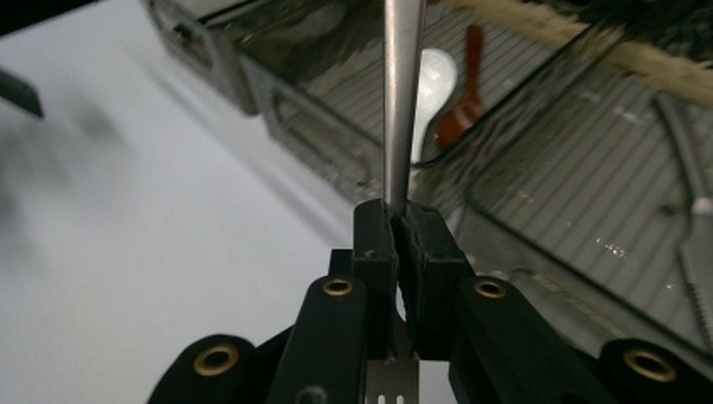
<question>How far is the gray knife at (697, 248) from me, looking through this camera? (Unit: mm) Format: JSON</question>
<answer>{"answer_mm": 206}</answer>
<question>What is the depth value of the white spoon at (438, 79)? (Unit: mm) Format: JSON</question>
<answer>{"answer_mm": 281}</answer>
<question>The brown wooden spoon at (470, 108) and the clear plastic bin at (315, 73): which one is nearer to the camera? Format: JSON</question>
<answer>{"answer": "brown wooden spoon"}</answer>
